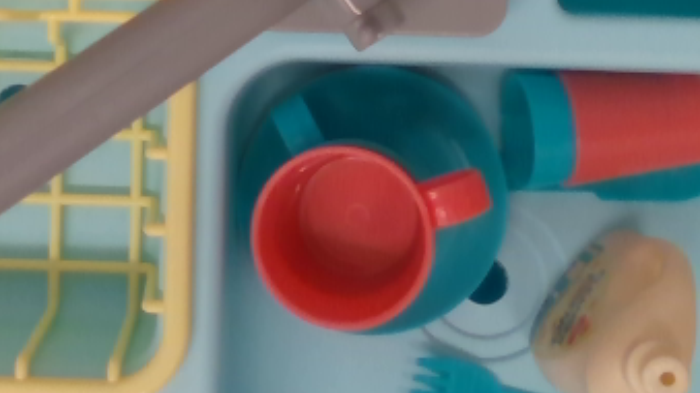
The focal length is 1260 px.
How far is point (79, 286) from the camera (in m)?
0.46
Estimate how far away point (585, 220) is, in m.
0.47
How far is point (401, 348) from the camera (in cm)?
46.9
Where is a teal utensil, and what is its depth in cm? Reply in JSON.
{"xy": [461, 389], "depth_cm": 46.4}
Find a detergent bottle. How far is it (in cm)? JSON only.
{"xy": [616, 325], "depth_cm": 39.9}
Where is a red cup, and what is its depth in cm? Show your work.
Location: (345, 224)
Edge pixels: (252, 218), (434, 255)
Apparent size = sqrt((434 - 252)^2 + (255 - 218)^2) = 186 px
Physical size ≈ 5.9 cm
Depth = focal length * physical size / apparent size = 1260 * 5.9 / 186 = 40.0 cm
